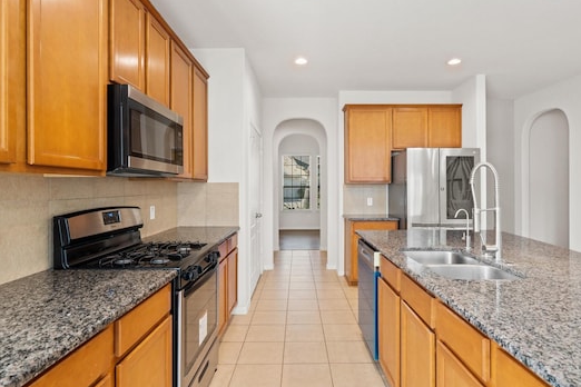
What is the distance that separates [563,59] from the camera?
11.6 ft

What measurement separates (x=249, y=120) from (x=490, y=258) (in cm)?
275

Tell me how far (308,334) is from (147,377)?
5.85 ft

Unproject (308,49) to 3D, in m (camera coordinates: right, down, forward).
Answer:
(0.19, -1.48, 3.32)

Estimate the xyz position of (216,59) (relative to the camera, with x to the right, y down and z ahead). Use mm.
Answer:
(-757, -1385, 3376)

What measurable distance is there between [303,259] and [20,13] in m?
5.26

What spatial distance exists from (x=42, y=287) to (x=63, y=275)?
191 millimetres

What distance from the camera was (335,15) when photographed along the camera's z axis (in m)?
2.63

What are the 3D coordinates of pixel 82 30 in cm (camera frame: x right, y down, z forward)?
(-91, -72, 145)

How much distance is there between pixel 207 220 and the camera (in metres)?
3.36

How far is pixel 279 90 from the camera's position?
4.75 meters

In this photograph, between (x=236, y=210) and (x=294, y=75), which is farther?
(x=294, y=75)

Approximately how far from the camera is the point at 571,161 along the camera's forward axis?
4.13m

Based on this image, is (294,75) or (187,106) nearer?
(187,106)

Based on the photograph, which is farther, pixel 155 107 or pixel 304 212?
pixel 304 212

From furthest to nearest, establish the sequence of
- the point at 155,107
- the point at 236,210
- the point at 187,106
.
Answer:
the point at 236,210
the point at 187,106
the point at 155,107

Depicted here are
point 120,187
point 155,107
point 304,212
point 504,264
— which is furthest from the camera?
point 304,212

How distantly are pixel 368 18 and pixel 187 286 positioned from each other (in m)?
2.47

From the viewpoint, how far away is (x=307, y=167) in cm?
961

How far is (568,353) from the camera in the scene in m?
0.76

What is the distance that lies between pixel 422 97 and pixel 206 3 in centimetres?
341

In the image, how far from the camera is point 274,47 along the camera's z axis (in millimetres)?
3280

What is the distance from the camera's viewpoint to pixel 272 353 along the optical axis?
2614 mm
